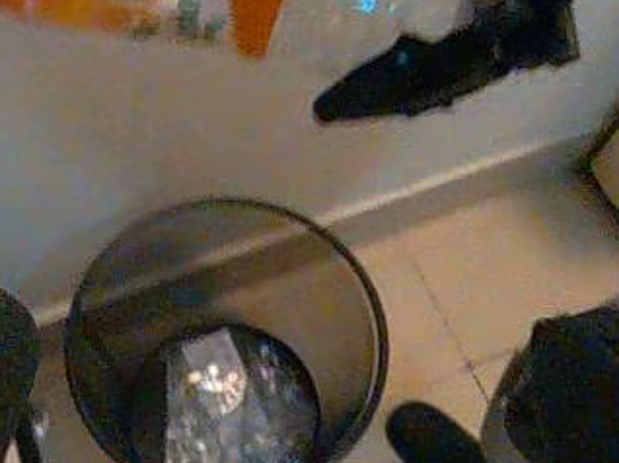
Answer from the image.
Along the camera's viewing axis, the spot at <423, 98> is 11.6 in out.
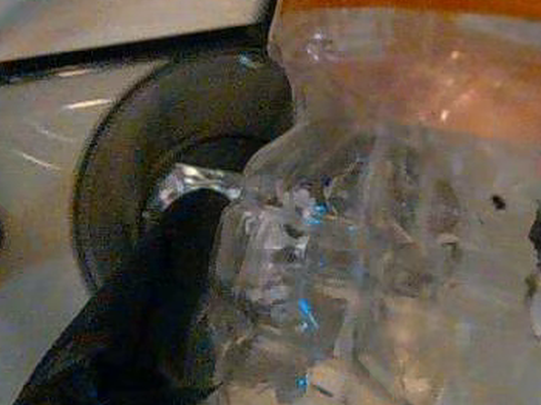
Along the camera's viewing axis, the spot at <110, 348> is 2.7 in out.
